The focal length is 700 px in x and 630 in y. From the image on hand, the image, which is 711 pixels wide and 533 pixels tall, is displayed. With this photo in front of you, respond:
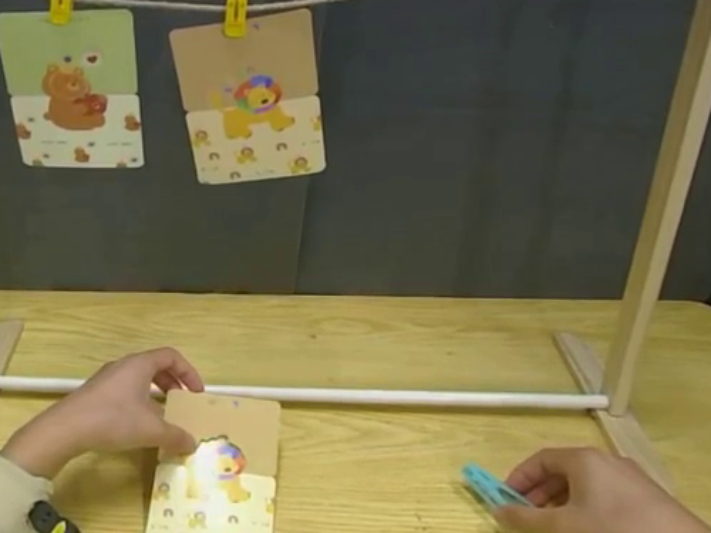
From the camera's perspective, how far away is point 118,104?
47.6 centimetres

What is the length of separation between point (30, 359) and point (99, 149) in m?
0.318

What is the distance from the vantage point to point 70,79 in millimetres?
459

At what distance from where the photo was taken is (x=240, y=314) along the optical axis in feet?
2.609

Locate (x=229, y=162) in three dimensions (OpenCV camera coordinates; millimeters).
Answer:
(-92, -86, 516)

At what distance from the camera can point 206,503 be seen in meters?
0.558

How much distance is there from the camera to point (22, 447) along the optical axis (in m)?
0.453

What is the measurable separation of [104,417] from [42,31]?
0.310 metres

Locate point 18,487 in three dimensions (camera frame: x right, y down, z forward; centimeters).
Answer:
(-21.0, 15.9, 42.0)

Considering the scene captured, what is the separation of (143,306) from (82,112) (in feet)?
1.223

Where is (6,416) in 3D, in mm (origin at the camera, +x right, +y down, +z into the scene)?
(-332, 166, 631)

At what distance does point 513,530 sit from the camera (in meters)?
0.596

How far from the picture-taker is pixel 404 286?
848mm

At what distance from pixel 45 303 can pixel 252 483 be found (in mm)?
379

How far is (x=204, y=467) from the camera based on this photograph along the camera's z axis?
22.41 inches

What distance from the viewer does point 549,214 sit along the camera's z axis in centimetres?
81.2

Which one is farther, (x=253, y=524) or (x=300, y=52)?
(x=253, y=524)

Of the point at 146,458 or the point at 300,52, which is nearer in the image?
the point at 300,52

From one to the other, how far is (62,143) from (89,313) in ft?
1.112

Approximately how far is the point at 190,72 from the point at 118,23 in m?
0.063
